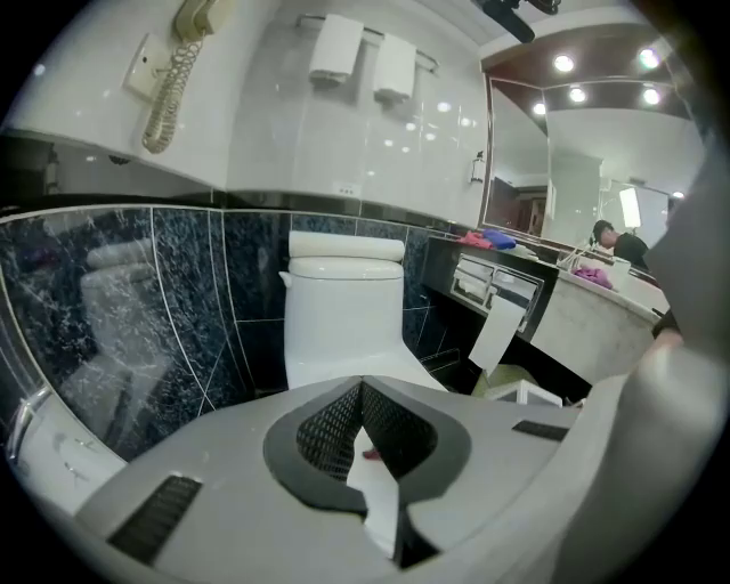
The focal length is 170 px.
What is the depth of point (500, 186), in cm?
72.2
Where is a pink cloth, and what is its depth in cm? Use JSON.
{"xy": [472, 237], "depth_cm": 69.2}
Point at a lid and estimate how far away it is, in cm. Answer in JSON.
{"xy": [321, 268], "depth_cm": 44.5}
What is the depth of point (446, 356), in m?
1.162
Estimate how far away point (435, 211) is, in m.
0.704
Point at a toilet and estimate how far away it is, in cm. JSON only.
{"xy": [343, 319], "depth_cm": 49.2}
